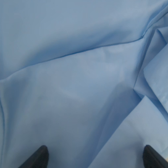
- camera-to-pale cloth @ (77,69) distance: 11.5 cm
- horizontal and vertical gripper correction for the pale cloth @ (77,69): 1.9 cm left, 5.1 cm up
